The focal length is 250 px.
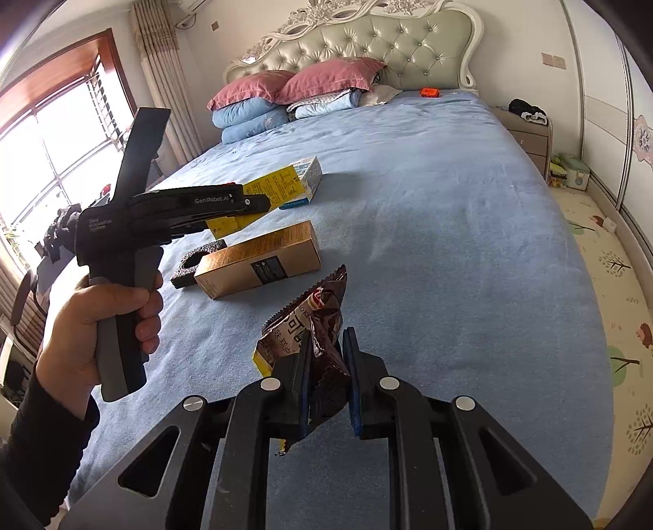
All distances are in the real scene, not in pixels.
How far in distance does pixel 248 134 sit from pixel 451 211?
1.63 metres

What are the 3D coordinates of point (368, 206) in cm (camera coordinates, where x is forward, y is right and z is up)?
(30.2, 5.4, 8.4)

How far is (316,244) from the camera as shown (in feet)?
0.77

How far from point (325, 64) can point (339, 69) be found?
152mm

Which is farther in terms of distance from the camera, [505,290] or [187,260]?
[187,260]

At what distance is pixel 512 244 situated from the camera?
7.71 inches

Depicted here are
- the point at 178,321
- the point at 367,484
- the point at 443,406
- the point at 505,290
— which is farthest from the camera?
the point at 178,321

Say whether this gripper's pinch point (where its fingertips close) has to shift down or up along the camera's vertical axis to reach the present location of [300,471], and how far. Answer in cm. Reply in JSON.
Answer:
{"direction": "down", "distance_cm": 7.6}

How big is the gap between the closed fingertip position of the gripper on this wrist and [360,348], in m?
0.05

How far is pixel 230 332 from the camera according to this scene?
20.7 cm

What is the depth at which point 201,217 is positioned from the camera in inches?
6.34

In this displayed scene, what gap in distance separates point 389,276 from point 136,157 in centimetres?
21.9

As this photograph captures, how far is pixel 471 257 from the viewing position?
7.83 inches

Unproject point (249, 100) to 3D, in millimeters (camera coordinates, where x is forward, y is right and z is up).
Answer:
(1293, -490, 1135)

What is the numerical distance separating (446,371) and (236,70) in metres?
2.54

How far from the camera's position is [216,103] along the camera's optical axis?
1406 mm

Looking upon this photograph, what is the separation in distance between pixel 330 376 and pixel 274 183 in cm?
23.0

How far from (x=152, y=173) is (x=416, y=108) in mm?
2118

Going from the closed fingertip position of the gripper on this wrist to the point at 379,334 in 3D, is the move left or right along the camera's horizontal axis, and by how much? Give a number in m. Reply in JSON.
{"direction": "right", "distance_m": 0.037}

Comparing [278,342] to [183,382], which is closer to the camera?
[278,342]

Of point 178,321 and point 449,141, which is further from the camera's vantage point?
point 449,141

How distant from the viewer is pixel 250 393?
68 mm

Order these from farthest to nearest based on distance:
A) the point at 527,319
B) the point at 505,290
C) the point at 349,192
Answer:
the point at 349,192 → the point at 505,290 → the point at 527,319

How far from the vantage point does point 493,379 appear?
0.398 feet

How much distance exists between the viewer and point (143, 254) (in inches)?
5.81

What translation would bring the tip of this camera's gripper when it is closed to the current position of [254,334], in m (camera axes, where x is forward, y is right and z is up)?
(0.070, -0.060, -0.014)

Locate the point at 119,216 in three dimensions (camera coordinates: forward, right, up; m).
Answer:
(0.111, -0.125, 0.035)
